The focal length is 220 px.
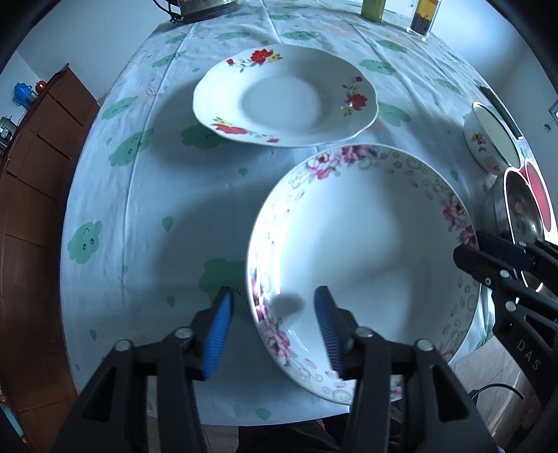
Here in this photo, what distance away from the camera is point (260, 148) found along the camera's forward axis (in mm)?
178

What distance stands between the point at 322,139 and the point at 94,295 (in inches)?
10.06

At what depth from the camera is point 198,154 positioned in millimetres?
180

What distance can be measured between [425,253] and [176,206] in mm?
210

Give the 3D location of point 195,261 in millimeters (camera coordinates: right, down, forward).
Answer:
(-60, 18, 157)

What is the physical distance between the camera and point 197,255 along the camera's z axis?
15.8 cm

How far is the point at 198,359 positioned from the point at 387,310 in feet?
0.438

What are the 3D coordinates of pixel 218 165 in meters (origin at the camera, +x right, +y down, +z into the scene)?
(-0.048, -0.064, 0.176)

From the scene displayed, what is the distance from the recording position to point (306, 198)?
0.137 metres

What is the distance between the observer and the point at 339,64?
175 millimetres

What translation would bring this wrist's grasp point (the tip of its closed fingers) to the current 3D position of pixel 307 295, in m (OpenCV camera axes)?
(0.022, 0.002, 0.004)

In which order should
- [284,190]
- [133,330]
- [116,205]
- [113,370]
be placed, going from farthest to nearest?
[116,205]
[133,330]
[284,190]
[113,370]

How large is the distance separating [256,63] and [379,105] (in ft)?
0.498

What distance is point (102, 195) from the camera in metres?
0.179

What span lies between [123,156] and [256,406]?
283mm

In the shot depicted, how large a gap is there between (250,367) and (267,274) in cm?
7.6

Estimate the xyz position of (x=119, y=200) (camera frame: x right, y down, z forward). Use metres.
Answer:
(-0.157, -0.038, 0.175)

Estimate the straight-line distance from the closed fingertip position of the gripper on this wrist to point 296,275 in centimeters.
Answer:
1.9

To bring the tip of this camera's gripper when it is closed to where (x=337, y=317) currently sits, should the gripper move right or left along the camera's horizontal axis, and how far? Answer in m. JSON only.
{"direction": "right", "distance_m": 0.028}

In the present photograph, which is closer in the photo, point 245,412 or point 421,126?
point 245,412

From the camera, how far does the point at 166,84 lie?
0.217 meters

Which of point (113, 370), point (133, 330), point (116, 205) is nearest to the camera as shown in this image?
point (113, 370)

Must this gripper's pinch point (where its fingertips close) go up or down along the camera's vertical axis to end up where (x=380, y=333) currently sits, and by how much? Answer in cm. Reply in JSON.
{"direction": "down", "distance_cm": 3.5}

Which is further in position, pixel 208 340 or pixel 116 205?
pixel 116 205

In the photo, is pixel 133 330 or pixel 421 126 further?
pixel 421 126

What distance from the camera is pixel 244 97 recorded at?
193mm

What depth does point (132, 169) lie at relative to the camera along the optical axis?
0.600ft
